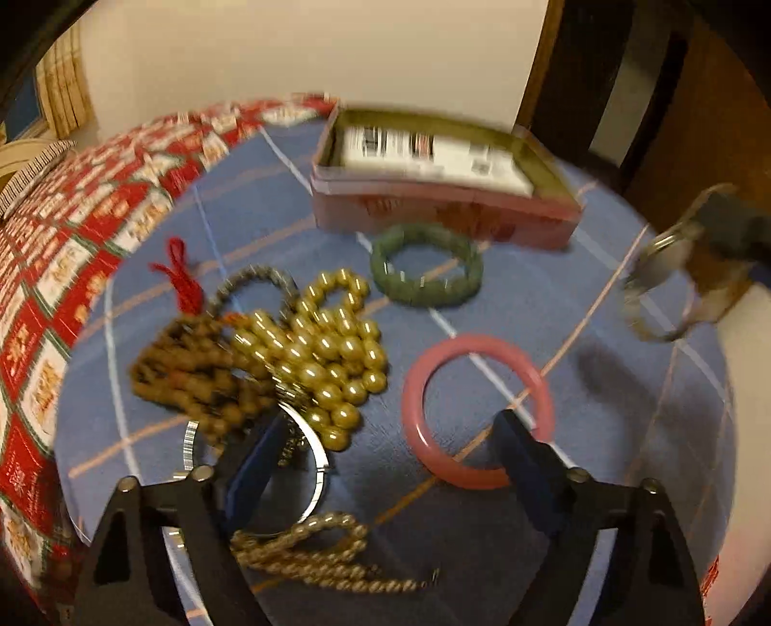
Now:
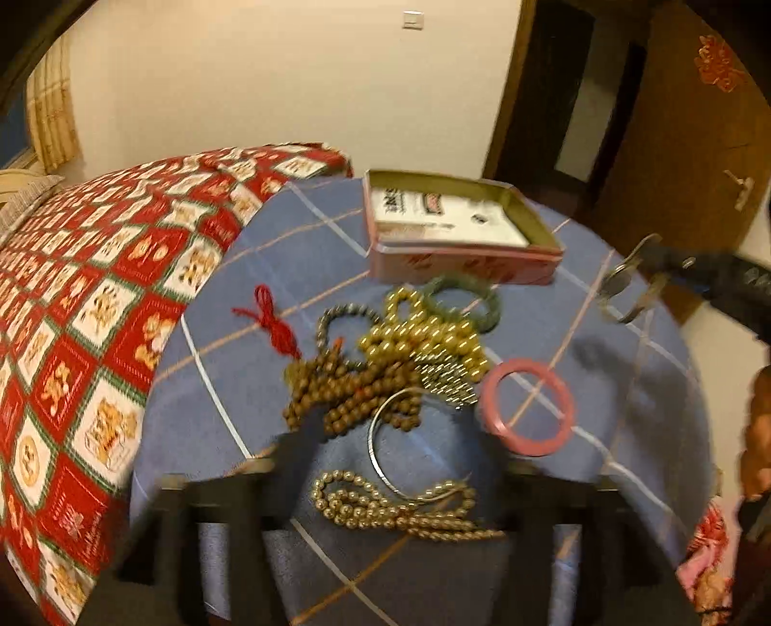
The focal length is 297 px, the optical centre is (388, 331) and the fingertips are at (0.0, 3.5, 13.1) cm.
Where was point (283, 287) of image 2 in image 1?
[211, 239]
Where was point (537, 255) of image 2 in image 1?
[543, 209]
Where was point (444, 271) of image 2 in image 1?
[407, 220]
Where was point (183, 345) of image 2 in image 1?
[101, 306]
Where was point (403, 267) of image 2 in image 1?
[355, 213]
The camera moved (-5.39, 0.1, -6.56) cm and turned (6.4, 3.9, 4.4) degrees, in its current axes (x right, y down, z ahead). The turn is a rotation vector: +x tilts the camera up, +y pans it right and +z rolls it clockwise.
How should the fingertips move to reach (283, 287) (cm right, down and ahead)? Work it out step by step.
In image 1: (211, 239)
Lens distortion: too large to triangulate
Estimated depth ≈ 24.3 cm
Right of the camera ≈ -9.1 cm
Down from the camera ≈ -3.8 cm
From the fingertips = (right, down, depth) - fingertips = (-9.1, -3.8, 24.3) - (0.0, 3.5, 13.1) = (-9.1, -7.3, 11.2) cm
Between the fingers? no
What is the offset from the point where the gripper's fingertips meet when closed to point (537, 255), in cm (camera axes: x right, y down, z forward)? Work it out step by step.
In image 1: (543, 209)
Lens distortion: large, but it has little effect on this depth
With the camera's turn undone = (543, 209) rotated by (-6.4, -3.9, -4.4) degrees = (505, 239)
Parallax in x = 505 - 537 = -32 px
Pixels from centre = 505 - 388 = 117 px
Depth = (focal length × move right - pixels from centre × move ahead) / parallax = (297 × (-5.39) - 117 × (-6.56)) / (-32) = (-1600.83 - (-767.52)) / (-32) = -833.31 / (-32) = 26.0 cm
Right of the camera ≈ 14.7 cm
Down from the camera ≈ -7.5 cm
From the fingertips = (right, down, depth) - fingertips = (14.7, -7.5, 26.0) - (0.0, 3.5, 13.1) = (14.7, -11.0, 12.9) cm
Between the fingers? no
